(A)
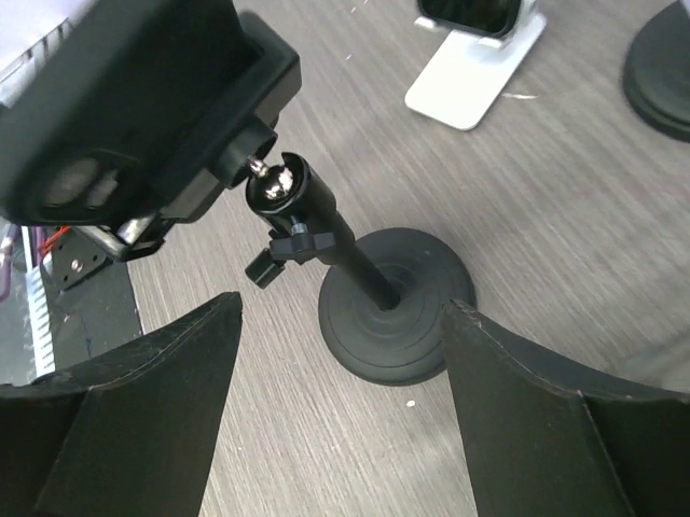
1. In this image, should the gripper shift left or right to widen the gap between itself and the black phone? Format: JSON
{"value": "left"}
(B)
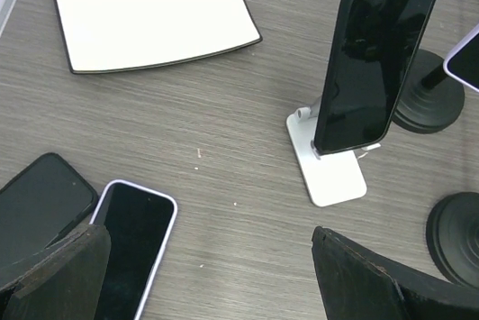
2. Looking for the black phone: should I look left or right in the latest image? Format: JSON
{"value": "right"}
